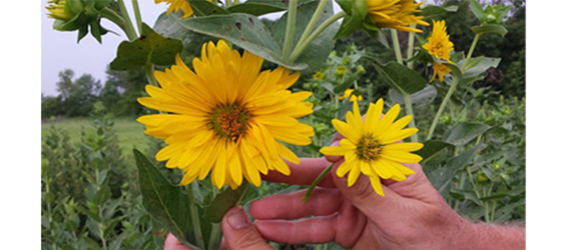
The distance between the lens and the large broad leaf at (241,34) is 0.448 meters.
